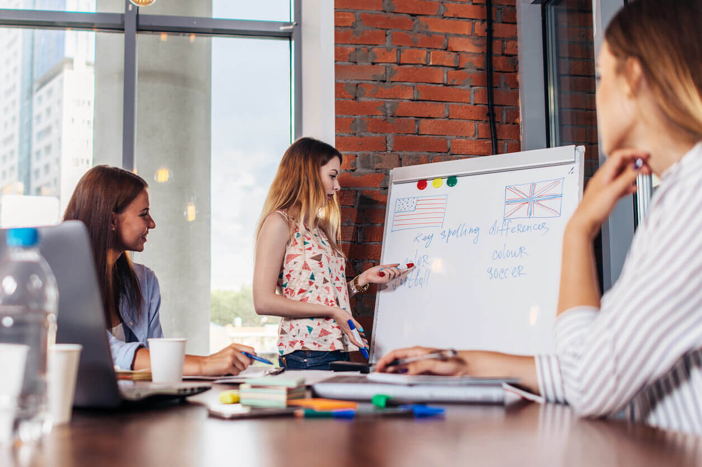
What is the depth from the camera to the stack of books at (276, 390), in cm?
83.8
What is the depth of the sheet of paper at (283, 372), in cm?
116.5
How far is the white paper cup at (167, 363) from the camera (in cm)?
108.7
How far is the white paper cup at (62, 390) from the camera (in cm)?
71.7
